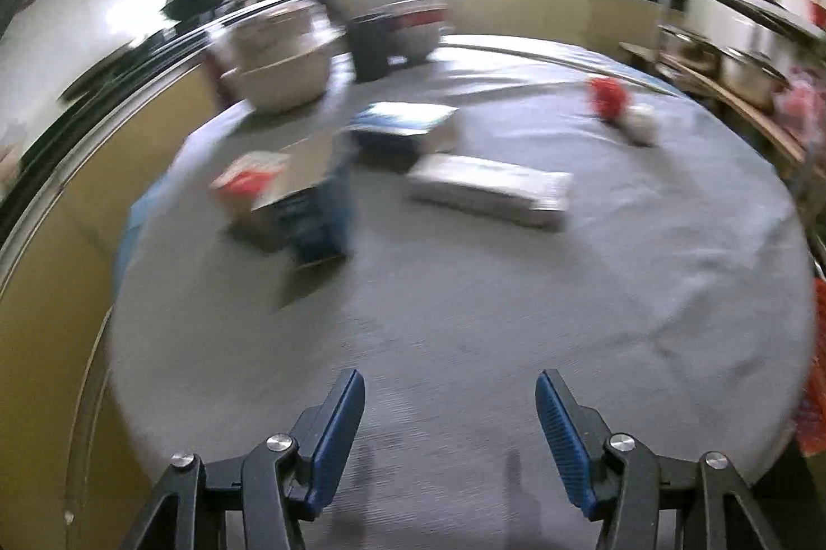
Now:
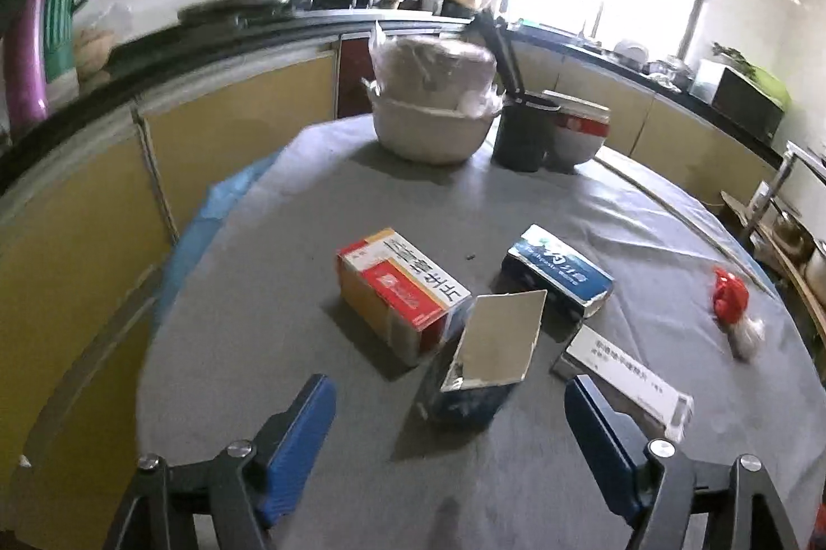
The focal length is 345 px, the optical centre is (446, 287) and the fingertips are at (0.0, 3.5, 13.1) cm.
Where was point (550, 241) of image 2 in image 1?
[391, 107]
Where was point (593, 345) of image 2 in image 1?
[442, 163]
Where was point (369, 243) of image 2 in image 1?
[229, 167]
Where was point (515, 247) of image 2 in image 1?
[357, 123]
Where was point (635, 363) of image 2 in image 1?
[492, 163]
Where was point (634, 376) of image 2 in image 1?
[491, 172]
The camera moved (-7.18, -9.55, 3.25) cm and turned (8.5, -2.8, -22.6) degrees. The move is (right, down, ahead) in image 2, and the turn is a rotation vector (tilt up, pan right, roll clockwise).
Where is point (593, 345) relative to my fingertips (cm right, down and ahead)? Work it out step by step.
In image 1: (442, 163)
Lens distortion: too large to triangulate
Estimated depth ~ 24.2 cm
Right of the camera ~ 11.1 cm
Down from the camera ~ 4.4 cm
From the fingertips = (right, down, depth) - fingertips = (11.1, 4.4, 24.2) - (0.0, 3.5, 13.1) = (11.1, 0.9, 11.1) cm
Between the fingers? no
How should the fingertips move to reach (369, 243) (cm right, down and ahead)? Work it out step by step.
In image 1: (229, 167)
Lens distortion: too large to triangulate
Estimated depth ~ 23.0 cm
Right of the camera ~ -5.3 cm
Down from the camera ~ -3.0 cm
From the fingertips = (right, down, depth) - fingertips = (-5.3, -3.0, 23.0) - (0.0, 3.5, 13.1) = (-5.3, -6.5, 9.9) cm
Between the fingers? no
